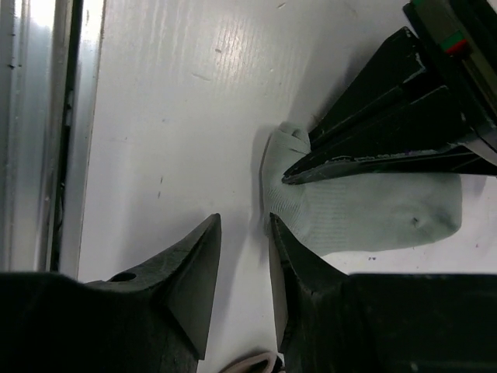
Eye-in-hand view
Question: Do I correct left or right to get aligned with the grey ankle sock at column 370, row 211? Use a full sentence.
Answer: With the gripper as reference, the grey ankle sock at column 370, row 211 sits to the right.

